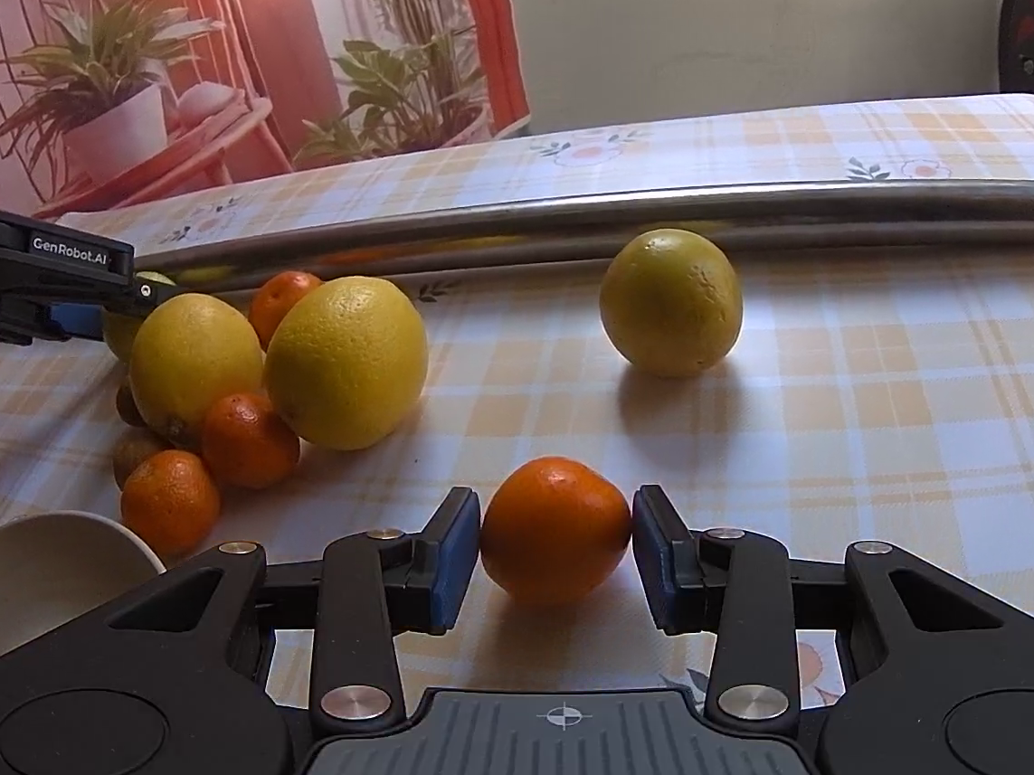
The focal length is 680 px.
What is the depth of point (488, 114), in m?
1.150
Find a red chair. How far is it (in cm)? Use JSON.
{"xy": [230, 127], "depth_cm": 79.6}
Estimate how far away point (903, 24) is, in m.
1.114
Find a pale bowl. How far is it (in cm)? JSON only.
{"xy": [24, 572], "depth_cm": 18.7}
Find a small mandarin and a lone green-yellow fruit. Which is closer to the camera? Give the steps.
Small mandarin: at (557, 526), depth ≈ 13.2 cm
Lone green-yellow fruit: at (670, 300), depth ≈ 20.4 cm
Comparison: 13.2 < 20.4
Closer to the camera: small mandarin
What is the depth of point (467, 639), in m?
0.168
